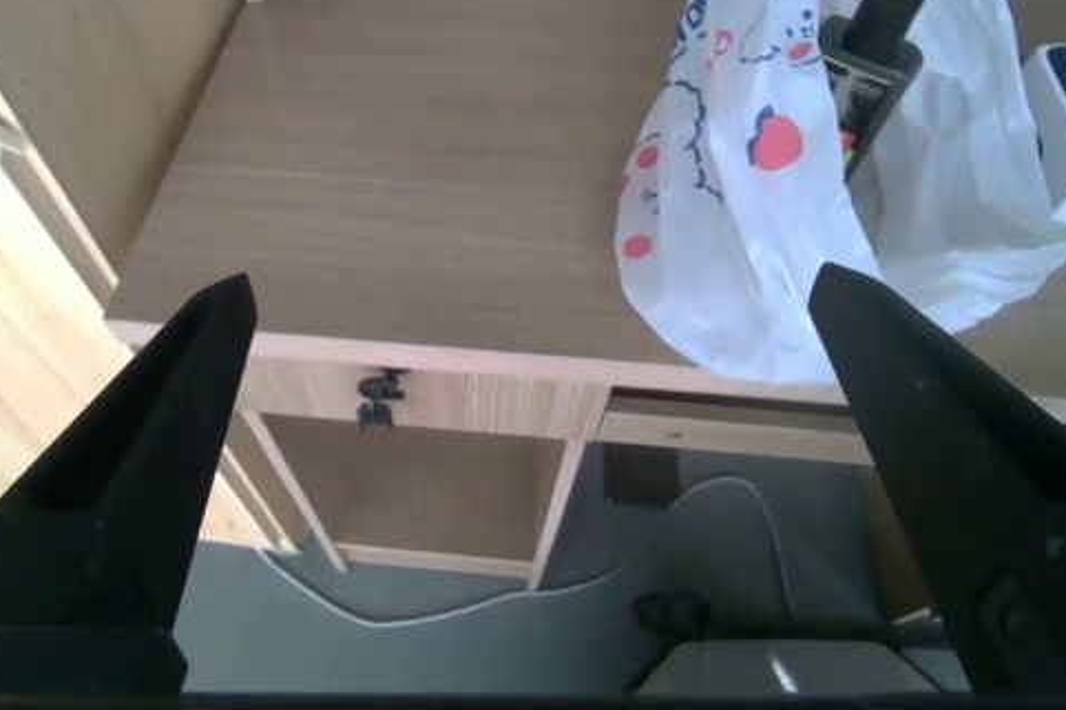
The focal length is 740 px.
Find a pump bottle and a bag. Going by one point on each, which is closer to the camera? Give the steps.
Pump bottle: at (868, 47), depth ≈ 43.2 cm
Bag: at (750, 182), depth ≈ 35.9 cm
Comparison: 35.9 < 43.2
Closer: bag
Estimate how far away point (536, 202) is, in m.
0.51
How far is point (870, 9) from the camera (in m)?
0.42
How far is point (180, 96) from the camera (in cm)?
56.2
